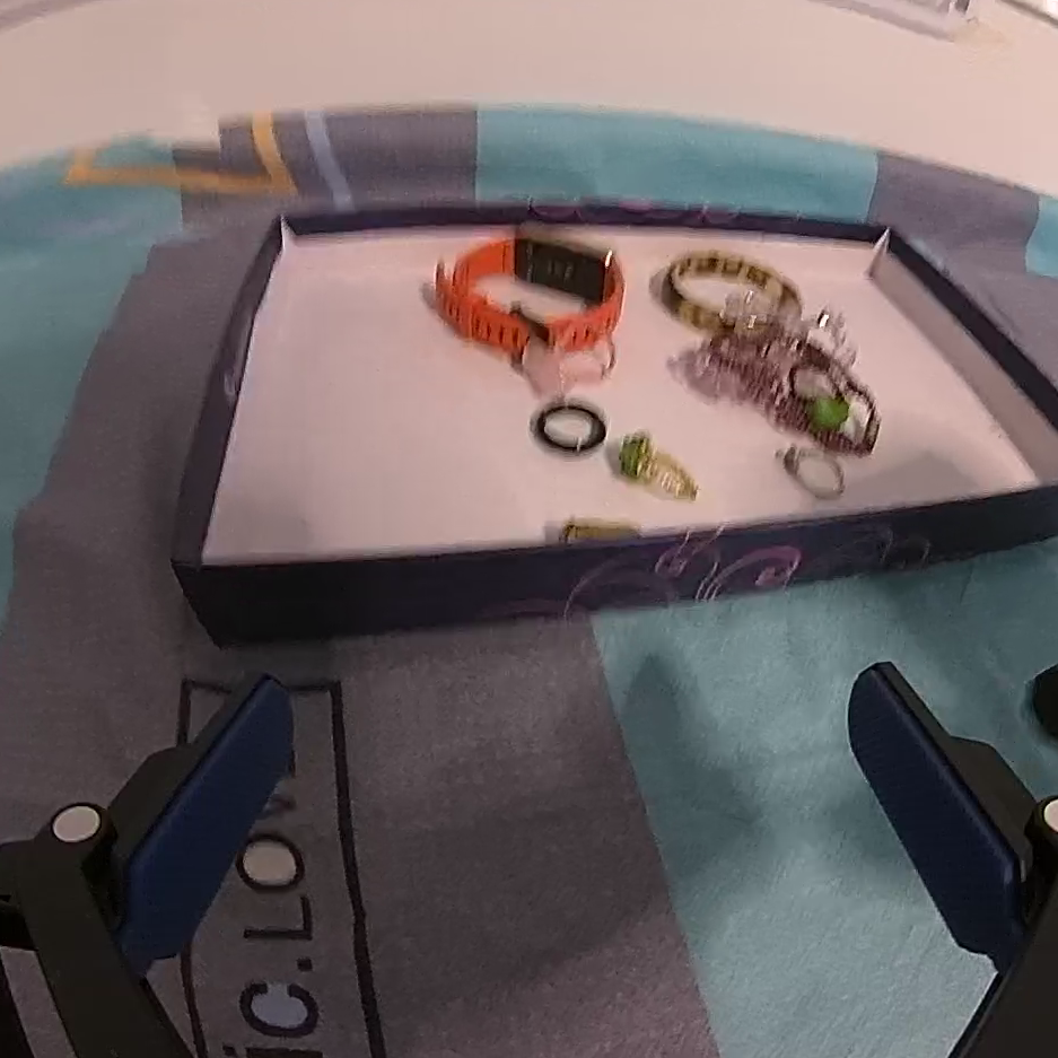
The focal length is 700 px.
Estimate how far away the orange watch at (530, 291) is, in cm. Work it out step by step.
True size ≈ 7.0 cm
Opposite edges: (438, 307), (621, 277)
Size in the image = √((621 − 438)² + (307 − 277)²) = 185 px
Depth = focal length × true size ÷ size in the image = 700 × 7.0 ÷ 185 = 26.5 cm
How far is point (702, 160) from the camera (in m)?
0.367
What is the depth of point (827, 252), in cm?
31.9
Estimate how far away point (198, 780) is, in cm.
7.2
